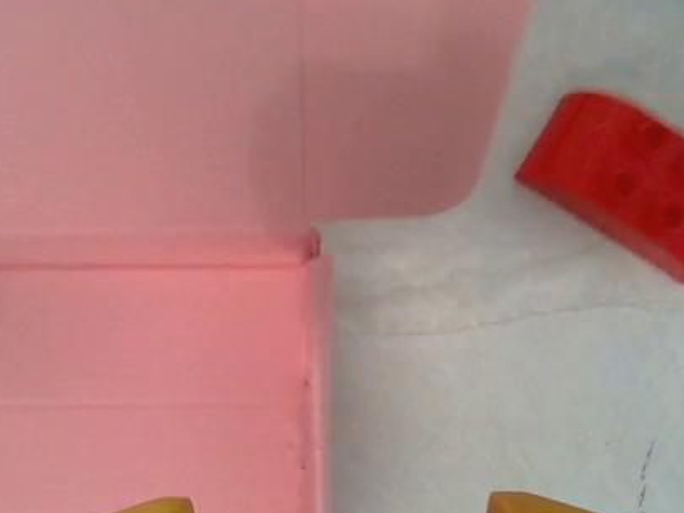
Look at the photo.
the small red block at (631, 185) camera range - 7.5 inches.
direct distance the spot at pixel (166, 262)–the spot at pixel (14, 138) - 2.4 inches.
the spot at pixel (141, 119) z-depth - 8.0 inches.
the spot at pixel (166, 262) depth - 7.9 inches.
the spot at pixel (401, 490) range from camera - 7.9 inches.
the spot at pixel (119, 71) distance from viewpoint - 8.0 inches.
